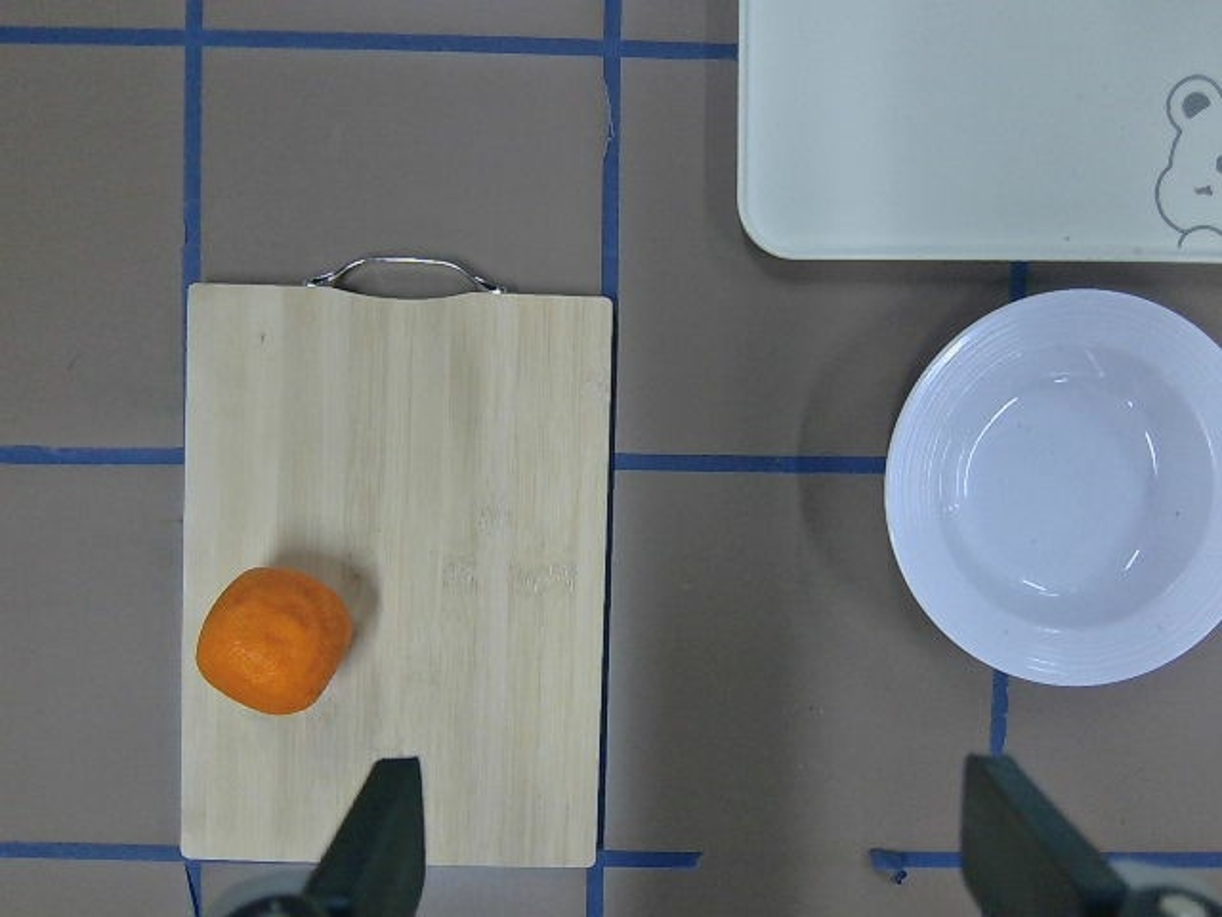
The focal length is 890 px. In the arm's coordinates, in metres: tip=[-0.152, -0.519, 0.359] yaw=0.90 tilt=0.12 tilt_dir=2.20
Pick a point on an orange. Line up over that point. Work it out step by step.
Orange: at (277, 629)
Spot straight below the gripper: (624, 559)
Error right in the image: about -0.178 m
Error up in the image: about -0.022 m
Image right, in the arm's axes = (cos(yaw), sin(yaw)) = (cos(0.90), sin(0.90)) = (0.622, 0.783)
Image up, in the arm's axes = (-sin(yaw), cos(yaw)) = (-0.783, 0.622)
Move = error right * image right + error up * image up = -0.178 * (0.622, 0.783) + (-0.022) * (-0.783, 0.622) = (-0.093, -0.153) m
Target = tip + move = (-0.152, -0.519) + (-0.093, -0.153) = (-0.245, -0.672) m
Length of the move = sqrt((-0.093)^2 + (-0.153)^2) = 0.179 m
Lined up already (within 0.02 m)? 0.179 >= 0.02, so no
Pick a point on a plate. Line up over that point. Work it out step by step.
Plate: at (1054, 495)
Spot straight below the gripper: (624, 559)
Error right in the image: about 0.254 m
Error up in the image: about 0.032 m
Image right, in the arm's axes = (cos(yaw), sin(yaw)) = (cos(0.90), sin(0.90)) = (0.622, 0.783)
Image up, in the arm's axes = (-sin(yaw), cos(yaw)) = (-0.783, 0.622)
Move = error right * image right + error up * image up = 0.254 * (0.622, 0.783) + 0.032 * (-0.783, 0.622) = (0.133, 0.219) m
Target = tip + move = (-0.152, -0.519) + (0.133, 0.219) = (-0.019, -0.300) m
Length of the move = sqrt(0.133^2 + 0.219^2) = 0.256 m
Lined up already (within 0.02 m)? 0.256 >= 0.02, so no
